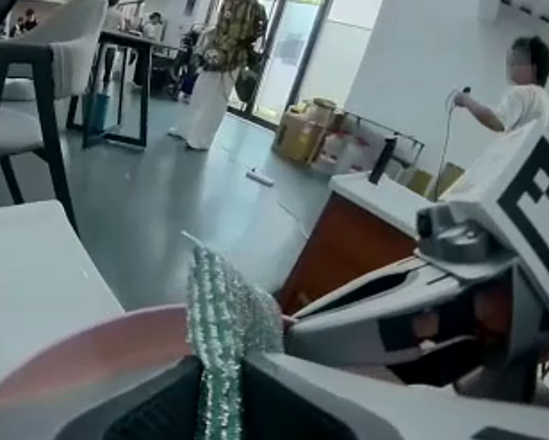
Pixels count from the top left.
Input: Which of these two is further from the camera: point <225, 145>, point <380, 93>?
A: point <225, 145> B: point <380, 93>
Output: B
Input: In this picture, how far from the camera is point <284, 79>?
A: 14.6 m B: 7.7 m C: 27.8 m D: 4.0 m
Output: D
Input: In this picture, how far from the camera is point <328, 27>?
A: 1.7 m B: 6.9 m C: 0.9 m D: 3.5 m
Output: D
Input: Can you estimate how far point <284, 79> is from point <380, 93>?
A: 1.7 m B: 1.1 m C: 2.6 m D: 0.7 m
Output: A
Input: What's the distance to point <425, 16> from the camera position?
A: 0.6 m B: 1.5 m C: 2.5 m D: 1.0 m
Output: C
